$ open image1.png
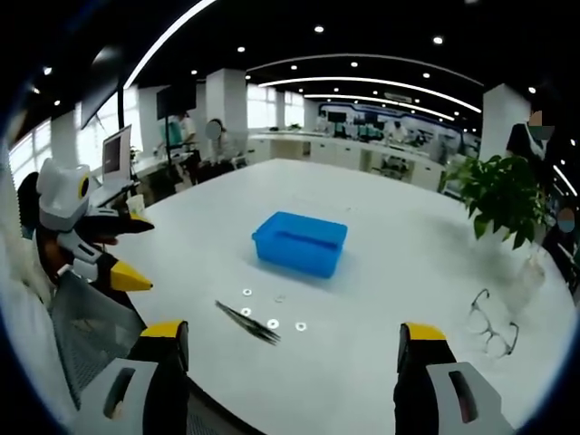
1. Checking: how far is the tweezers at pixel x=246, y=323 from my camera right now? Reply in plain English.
The camera is separated from the tweezers at pixel x=246, y=323 by 25.7 cm.
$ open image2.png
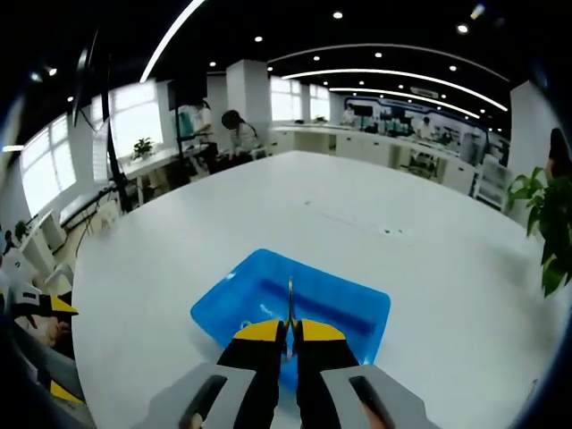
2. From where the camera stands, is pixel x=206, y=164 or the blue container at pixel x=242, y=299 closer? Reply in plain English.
Measured from the camera, the closer of pixel x=206, y=164 and the blue container at pixel x=242, y=299 is the blue container at pixel x=242, y=299.
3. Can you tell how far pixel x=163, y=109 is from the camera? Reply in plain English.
In this image, the depth of pixel x=163, y=109 is roughly 287.7 cm.
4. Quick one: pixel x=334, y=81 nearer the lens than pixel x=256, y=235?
No
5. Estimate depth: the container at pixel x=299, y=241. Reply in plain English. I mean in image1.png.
Seen from the camera, the container at pixel x=299, y=241 lies at a depth of 43.1 cm.
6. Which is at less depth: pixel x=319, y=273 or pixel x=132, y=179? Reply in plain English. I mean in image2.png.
Comparing pixel x=319, y=273 and pixel x=132, y=179, the smaller distance from the camera belongs to pixel x=319, y=273.
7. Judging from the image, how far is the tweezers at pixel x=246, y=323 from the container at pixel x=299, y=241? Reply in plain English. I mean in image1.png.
The straight-line distance between the tweezers at pixel x=246, y=323 and the container at pixel x=299, y=241 is 22.4 cm.
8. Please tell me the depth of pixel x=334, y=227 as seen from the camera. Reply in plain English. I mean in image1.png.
The image puts pixel x=334, y=227 at a depth of 40.3 cm.
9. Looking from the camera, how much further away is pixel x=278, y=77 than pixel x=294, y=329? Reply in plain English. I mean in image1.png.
Pixel x=278, y=77 sits deeper in the scene than pixel x=294, y=329, by 375.8 cm.
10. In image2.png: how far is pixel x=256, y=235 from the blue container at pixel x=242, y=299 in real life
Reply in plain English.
Between the blue container at pixel x=242, y=299 and pixel x=256, y=235, the distance is 15.2 cm.
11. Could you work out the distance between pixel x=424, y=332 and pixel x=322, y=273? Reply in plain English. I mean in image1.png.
distance from pixel x=424, y=332 to pixel x=322, y=273 is roughly 26.0 cm
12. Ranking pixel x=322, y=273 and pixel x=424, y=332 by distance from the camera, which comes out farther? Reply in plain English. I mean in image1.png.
Seen from the camera, of pixel x=322, y=273 and pixel x=424, y=332 the further one is pixel x=322, y=273.
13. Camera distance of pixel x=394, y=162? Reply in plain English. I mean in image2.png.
The z-distance from the camera to pixel x=394, y=162 is 234.4 cm.
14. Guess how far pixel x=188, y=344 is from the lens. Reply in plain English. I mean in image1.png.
The camera sees pixel x=188, y=344 at a depth of 21.1 cm.
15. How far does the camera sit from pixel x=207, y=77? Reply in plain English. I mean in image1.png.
The z-distance from the camera to pixel x=207, y=77 is 296.4 cm.
